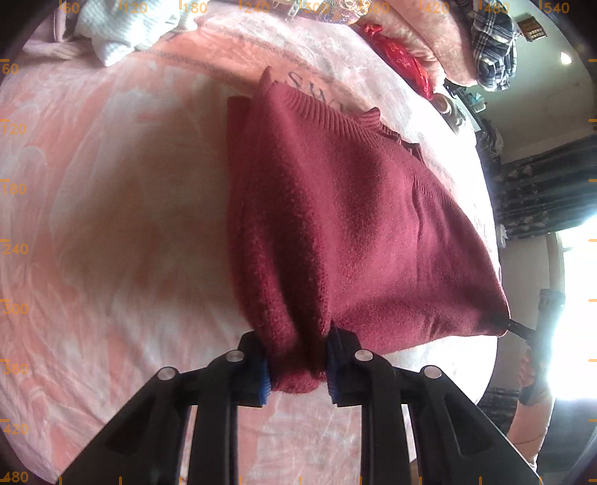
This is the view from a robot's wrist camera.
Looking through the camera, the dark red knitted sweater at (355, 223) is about 7 inches away.
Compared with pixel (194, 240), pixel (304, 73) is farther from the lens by 3 inches.
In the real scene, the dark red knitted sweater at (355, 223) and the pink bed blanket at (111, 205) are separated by 7 inches, point to point.
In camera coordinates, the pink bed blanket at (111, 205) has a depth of 5 inches.
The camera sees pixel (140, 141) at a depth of 6 inches.
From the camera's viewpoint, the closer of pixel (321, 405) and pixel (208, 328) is pixel (208, 328).
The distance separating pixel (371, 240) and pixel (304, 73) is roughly 10 inches.
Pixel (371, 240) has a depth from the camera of 7 inches.
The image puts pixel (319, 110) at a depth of 8 inches.
